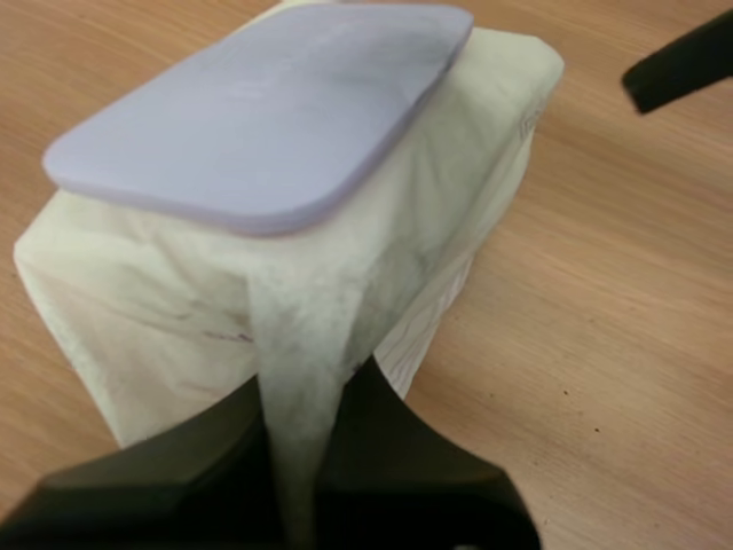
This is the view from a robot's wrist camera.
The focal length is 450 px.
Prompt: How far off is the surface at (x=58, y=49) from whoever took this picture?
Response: 22.7 centimetres

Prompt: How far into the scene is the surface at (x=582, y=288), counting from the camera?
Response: 19.3 centimetres

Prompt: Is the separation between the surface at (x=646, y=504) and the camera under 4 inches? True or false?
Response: false

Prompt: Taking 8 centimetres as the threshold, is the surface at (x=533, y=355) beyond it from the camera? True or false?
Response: true

